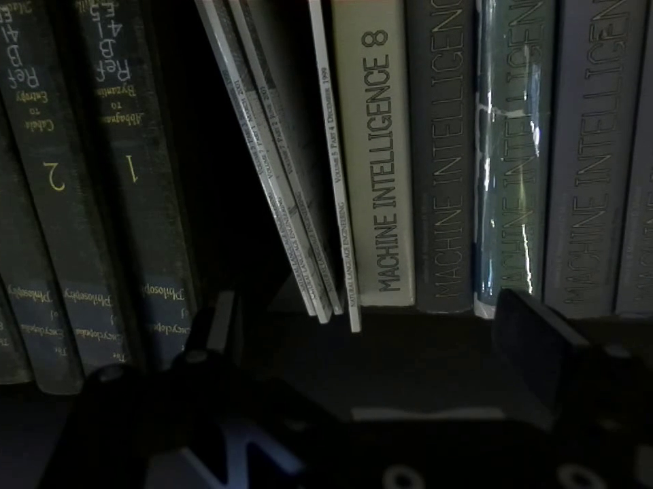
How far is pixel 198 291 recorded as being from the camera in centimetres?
28.7

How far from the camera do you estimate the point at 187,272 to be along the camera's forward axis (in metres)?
0.28

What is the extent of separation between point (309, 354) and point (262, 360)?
4.8 centimetres

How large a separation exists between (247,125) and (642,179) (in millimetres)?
236

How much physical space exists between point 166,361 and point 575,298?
0.28m

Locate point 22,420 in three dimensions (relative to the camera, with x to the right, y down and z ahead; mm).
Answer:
(-270, 157, 387)

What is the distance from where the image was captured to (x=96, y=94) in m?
0.24

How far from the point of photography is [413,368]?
1.466ft

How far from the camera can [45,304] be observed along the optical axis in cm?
28.6

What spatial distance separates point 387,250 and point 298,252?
7.6 centimetres

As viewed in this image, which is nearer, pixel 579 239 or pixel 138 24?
pixel 138 24

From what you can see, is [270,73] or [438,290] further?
[438,290]

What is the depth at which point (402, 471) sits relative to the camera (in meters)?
0.07

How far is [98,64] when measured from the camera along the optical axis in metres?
0.23

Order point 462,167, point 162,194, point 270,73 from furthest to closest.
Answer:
point 462,167 > point 270,73 > point 162,194

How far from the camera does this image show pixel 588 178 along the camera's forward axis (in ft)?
0.97

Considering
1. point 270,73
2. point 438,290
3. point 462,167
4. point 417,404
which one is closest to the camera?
point 270,73

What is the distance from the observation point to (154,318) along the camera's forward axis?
29.3cm

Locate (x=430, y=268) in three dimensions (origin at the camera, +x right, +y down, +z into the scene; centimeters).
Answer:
(7.1, 1.7, 33.2)

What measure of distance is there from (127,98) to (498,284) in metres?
0.26

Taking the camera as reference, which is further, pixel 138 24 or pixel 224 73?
pixel 224 73

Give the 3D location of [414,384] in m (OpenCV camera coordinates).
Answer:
(0.077, 0.125, 0.426)

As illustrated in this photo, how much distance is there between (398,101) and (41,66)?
19.9cm
